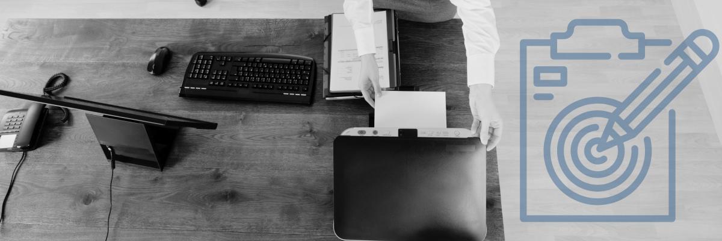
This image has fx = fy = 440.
The black computer keyboard vs the printer control panel: which is larger in real life?
Answer:
black computer keyboard
Which object lies further away from the lens, the black computer keyboard or the printer control panel?
Answer:
black computer keyboard
How far is it from the monitor stand near (133,140) over to the printer control panel near (408,132) (centimeters)? Leave out the unit.
Answer:
84
